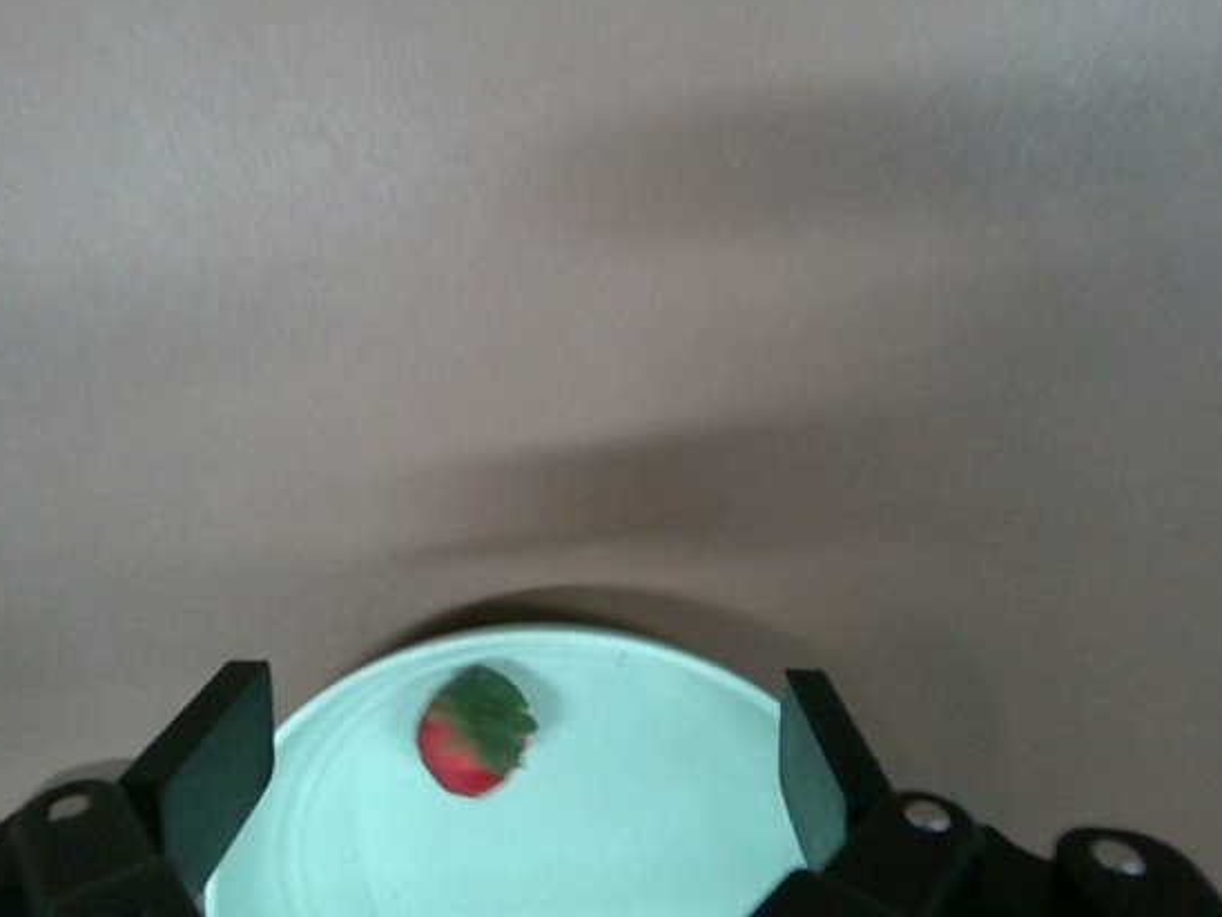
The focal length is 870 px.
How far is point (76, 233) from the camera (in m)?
0.23
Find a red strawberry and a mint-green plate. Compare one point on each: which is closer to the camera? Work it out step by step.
Red strawberry: at (473, 728), depth ≈ 23.0 cm
Mint-green plate: at (643, 806), depth ≈ 26.3 cm
Depths: 23.0 < 26.3
Closer to the camera: red strawberry
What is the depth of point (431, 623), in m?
0.25
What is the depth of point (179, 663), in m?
0.26
